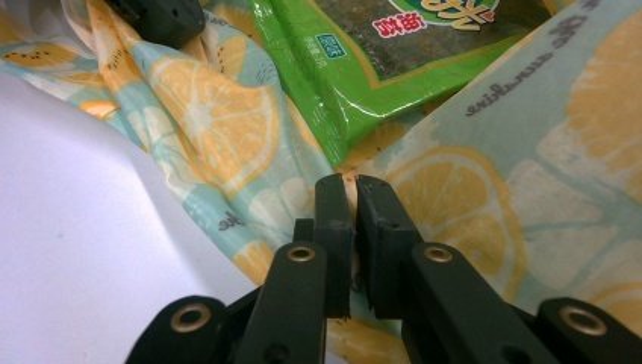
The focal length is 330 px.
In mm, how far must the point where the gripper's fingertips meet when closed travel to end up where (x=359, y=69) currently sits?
47

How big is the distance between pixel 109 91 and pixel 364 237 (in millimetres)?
96

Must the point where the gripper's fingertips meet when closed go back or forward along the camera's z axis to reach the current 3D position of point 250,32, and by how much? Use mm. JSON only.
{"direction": "forward", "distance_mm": 23}

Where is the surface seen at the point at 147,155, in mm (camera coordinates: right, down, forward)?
(-68, -10, 128)

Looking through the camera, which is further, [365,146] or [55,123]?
[55,123]

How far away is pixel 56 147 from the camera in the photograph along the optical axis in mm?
129

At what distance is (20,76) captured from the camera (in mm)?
132

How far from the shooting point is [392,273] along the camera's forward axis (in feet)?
0.23

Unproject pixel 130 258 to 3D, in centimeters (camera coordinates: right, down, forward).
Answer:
(-6.4, 2.6, 11.0)

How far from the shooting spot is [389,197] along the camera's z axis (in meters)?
0.08

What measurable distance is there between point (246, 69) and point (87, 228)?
7.9cm

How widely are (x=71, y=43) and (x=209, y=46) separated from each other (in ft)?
0.24

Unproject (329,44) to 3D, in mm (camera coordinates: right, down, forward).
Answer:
(3, -51, 122)

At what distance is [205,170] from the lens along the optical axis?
88 millimetres

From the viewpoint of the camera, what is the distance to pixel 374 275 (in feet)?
0.23

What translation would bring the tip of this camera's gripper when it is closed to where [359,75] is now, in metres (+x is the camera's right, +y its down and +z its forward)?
(0.005, -0.044, 0.003)

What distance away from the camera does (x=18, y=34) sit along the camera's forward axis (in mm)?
146

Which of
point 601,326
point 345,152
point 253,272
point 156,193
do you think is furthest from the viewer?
point 156,193

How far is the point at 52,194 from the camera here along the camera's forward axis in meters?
0.12

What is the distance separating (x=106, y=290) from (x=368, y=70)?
115mm

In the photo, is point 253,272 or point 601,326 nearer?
point 601,326

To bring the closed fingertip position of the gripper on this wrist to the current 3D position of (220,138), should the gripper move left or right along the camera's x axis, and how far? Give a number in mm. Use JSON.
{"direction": "left", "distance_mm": 36}

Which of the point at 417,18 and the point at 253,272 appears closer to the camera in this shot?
the point at 253,272

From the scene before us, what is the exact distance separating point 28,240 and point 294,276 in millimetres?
111

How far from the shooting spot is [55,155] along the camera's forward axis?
12.8 centimetres

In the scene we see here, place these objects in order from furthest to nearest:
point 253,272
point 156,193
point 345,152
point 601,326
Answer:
point 156,193 → point 345,152 → point 253,272 → point 601,326
